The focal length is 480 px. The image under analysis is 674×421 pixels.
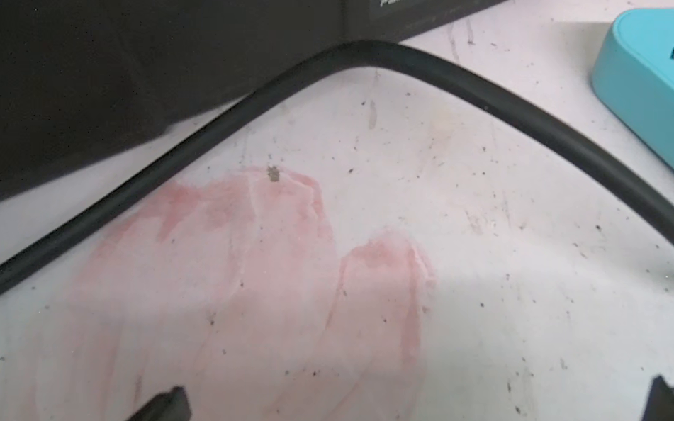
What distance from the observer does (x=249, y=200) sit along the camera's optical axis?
17.5 cm

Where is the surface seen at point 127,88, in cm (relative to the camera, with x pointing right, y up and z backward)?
(-6.3, 3.7, -15.8)

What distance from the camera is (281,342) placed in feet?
0.503

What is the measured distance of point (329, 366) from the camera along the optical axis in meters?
0.149

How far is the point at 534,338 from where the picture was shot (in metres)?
0.148

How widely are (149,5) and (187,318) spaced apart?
0.086 metres

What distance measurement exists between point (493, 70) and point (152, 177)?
0.139 meters

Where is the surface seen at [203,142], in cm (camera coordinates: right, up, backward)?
(-4.2, 2.2, -16.4)

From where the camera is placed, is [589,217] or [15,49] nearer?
[15,49]

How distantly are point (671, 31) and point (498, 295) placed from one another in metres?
0.119

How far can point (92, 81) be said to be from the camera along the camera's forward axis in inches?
5.93

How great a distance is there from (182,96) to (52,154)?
0.042m

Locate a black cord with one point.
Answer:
[238,117]

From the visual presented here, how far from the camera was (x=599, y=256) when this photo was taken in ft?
0.520

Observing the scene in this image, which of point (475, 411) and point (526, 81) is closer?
point (475, 411)

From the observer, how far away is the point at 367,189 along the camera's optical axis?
174 mm

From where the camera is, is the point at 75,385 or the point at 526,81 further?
the point at 526,81

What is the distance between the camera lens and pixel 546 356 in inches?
5.75
